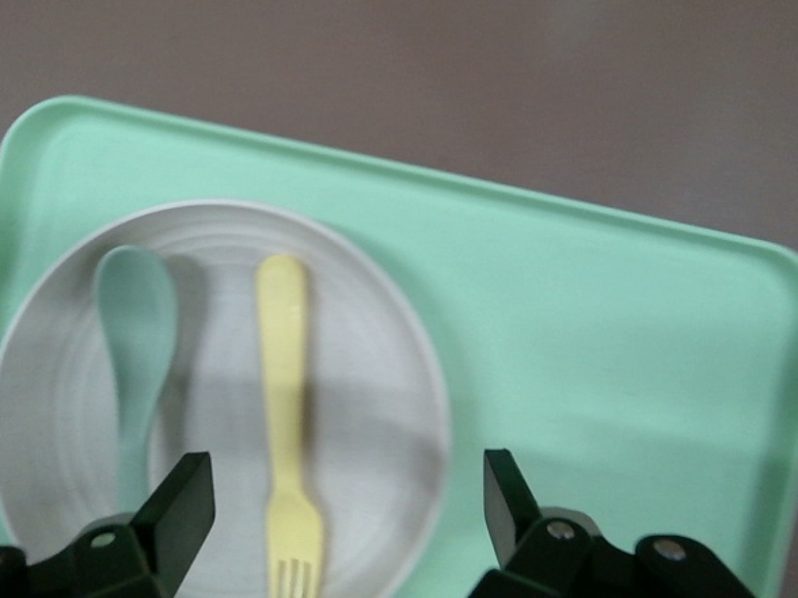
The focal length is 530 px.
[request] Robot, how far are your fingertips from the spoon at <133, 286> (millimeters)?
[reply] 127 mm
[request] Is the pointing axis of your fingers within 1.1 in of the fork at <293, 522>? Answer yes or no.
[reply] no
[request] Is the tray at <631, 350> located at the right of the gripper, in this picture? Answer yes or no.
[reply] yes
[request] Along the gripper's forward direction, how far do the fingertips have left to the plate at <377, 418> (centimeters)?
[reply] 7 cm
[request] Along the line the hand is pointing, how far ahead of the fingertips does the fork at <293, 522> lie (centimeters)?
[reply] 6 cm
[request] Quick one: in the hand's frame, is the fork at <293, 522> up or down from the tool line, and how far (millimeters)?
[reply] down 58 mm
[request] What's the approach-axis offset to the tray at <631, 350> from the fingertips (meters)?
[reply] 0.07 m
